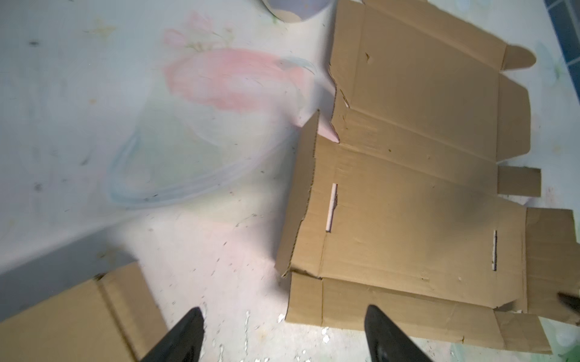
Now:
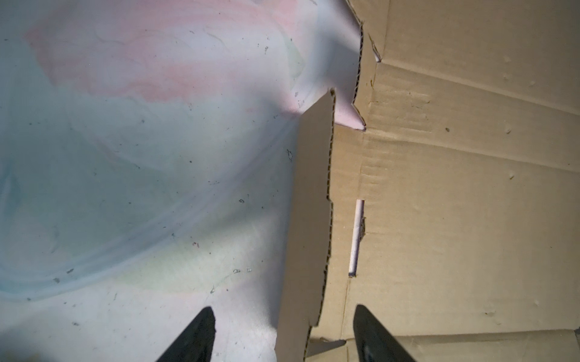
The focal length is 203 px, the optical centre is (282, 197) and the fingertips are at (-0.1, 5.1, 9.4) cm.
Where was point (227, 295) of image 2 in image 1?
[245, 230]
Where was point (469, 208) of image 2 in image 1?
[406, 201]
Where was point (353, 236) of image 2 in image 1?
[330, 206]
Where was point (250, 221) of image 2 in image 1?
[266, 185]
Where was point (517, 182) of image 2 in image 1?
[437, 189]
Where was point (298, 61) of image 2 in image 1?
[302, 100]
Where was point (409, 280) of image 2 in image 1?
[366, 242]
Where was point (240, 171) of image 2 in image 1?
[264, 154]
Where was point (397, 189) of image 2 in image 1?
[358, 181]
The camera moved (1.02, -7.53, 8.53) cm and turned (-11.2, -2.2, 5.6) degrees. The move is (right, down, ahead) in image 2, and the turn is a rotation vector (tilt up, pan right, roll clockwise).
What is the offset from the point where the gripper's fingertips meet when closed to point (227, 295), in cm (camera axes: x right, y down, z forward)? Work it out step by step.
In image 1: (245, 230)
Lens distortion: small
Corrected for the turn = (245, 230) rotated by (11.2, 2.2, -5.6) degrees = (255, 193)
Shift in y = 193 - 295 = -102 px
Pixels from centre = 193 - 197 = -4 px
Depth = (focal length * move down - pixels from centre * move ahead) / shift = (203 * (-7.53) - (-4) * 8.53) / (-102) = (-1528.59 - (-34.12)) / (-102) = -1494.47 / (-102) = 14.7 cm
Right of the camera ≈ -4.0 cm
Down from the camera ≈ 6.6 cm
Offset = (right, down, depth) - fingertips = (-4.0, 6.6, 14.7) - (-0.1, 5.1, 9.4) = (-3.9, 1.5, 5.3) cm
Between the fingers? no
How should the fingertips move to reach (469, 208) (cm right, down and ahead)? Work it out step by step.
In image 1: (406, 201)
Lens distortion: small
Corrected for the turn = (406, 201) rotated by (11.2, 2.2, -5.6) degrees = (418, 147)
Shift in y = 147 - 208 = -61 px
Pixels from centre = 147 - 197 = -50 px
Depth = (focal length * move down - pixels from centre * move ahead) / shift = (203 * (-7.53) - (-50) * 8.53) / (-61) = (-1528.59 - (-426.5)) / (-61) = -1102.09 / (-61) = 18.1 cm
Right of the camera ≈ 16.8 cm
Down from the camera ≈ 0.8 cm
Offset = (right, down, depth) - fingertips = (16.8, 0.8, 18.1) - (-0.1, 5.1, 9.4) = (16.9, -4.3, 8.7) cm
Between the fingers? no
